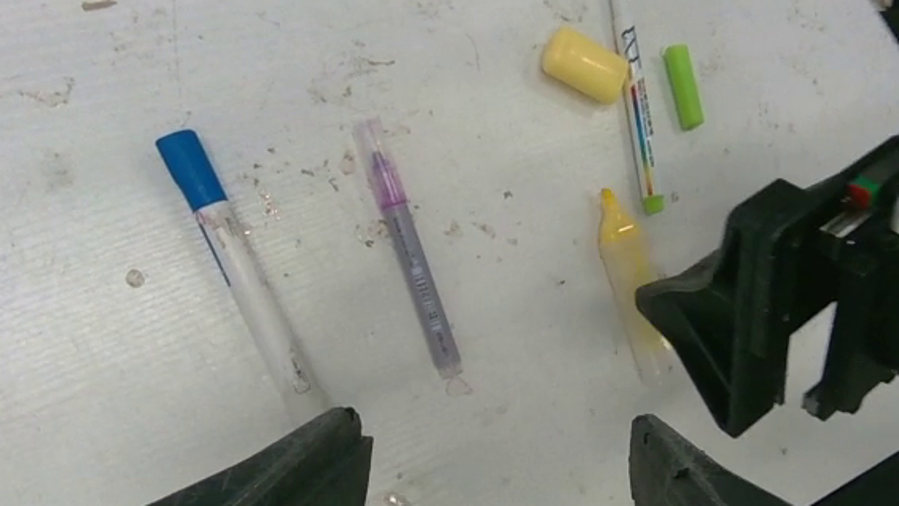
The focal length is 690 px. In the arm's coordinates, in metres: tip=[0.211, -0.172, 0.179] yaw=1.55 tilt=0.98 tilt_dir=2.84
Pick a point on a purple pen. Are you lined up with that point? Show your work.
Purple pen: at (384, 179)
Where the gripper would land if lowered vertically: (368, 395)
Gap right in the image ≈ 0.004 m
Gap up in the image ≈ 0.096 m
Image right, in the arm's axes = (cos(yaw), sin(yaw)) = (cos(1.55), sin(1.55)) = (0.021, 1.000)
Image up, in the arm's axes = (-sin(yaw), cos(yaw)) = (-1.000, 0.021)
Move = gap right * image right + gap up * image up = 0.004 * (0.021, 1.000) + 0.096 * (-1.000, 0.021) = (-0.096, 0.006) m
Target = tip + move = (0.211, -0.172) + (-0.096, 0.006) = (0.115, -0.166) m
Distance to move = sqrt((-0.096)^2 + 0.006^2) = 0.096 m
Lined up (within 0.02 m)? 0.096 >= 0.02, so no
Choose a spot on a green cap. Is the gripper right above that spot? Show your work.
Green cap: at (678, 54)
Where the gripper would land if lowered vertically: (368, 395)
Gap right in the image ≈ 0.155 m
Gap up in the image ≈ 0.176 m
Image right, in the arm's axes = (cos(yaw), sin(yaw)) = (cos(1.55), sin(1.55)) = (0.021, 1.000)
Image up, in the arm's axes = (-sin(yaw), cos(yaw)) = (-1.000, 0.021)
Move = gap right * image right + gap up * image up = 0.155 * (0.021, 1.000) + 0.176 * (-1.000, 0.021) = (-0.173, 0.159) m
Target = tip + move = (0.211, -0.172) + (-0.173, 0.159) = (0.038, -0.013) m
Distance to move = sqrt((-0.173)^2 + 0.159^2) = 0.235 m
Lined up (within 0.02 m)? 0.235 >= 0.02, so no
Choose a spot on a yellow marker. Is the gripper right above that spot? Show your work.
Yellow marker: at (622, 245)
Where the gripper would land if lowered vertically: (368, 395)
Gap right in the image ≈ 0.122 m
Gap up in the image ≈ 0.074 m
Image right, in the arm's axes = (cos(yaw), sin(yaw)) = (cos(1.55), sin(1.55)) = (0.021, 1.000)
Image up, in the arm's axes = (-sin(yaw), cos(yaw)) = (-1.000, 0.021)
Move = gap right * image right + gap up * image up = 0.122 * (0.021, 1.000) + 0.074 * (-1.000, 0.021) = (-0.071, 0.124) m
Target = tip + move = (0.211, -0.172) + (-0.071, 0.124) = (0.140, -0.048) m
Distance to move = sqrt((-0.071)^2 + 0.124^2) = 0.143 m
Lined up (within 0.02 m)? 0.143 >= 0.02, so no
